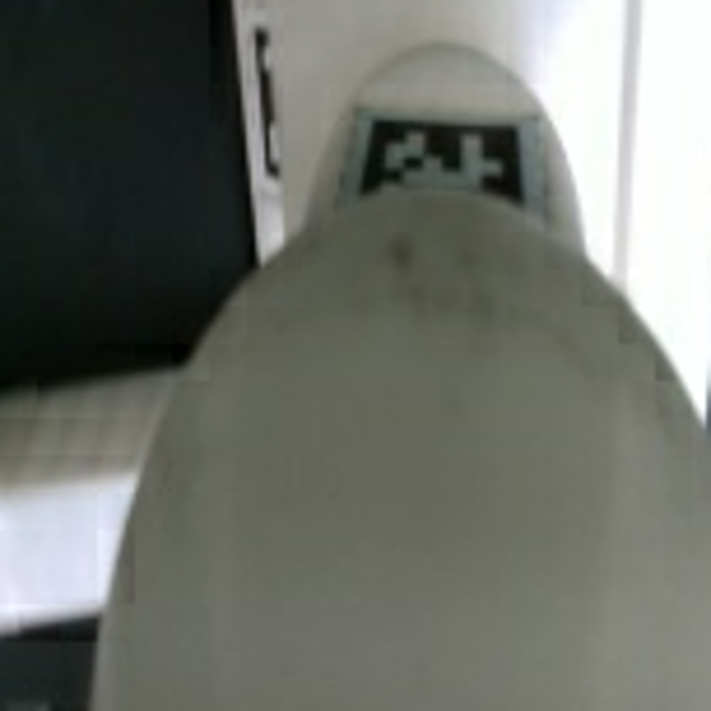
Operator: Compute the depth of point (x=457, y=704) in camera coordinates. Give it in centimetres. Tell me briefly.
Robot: Close to 6.0 cm.
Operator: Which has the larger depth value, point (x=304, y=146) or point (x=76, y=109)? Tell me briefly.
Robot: Point (x=76, y=109) is the more distant one.
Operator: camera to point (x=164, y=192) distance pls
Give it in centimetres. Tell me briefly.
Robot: Roughly 19.1 cm.
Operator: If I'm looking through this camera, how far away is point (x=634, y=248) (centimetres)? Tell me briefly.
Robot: Point (x=634, y=248) sits about 16.3 cm away.
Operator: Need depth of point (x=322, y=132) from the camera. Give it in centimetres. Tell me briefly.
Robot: It's about 12.3 cm away.
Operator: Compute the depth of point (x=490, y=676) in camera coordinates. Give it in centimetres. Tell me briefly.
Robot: That's 6.0 cm.
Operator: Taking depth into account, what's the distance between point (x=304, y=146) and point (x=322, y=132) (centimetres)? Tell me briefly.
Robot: Estimated: 0.3 cm.
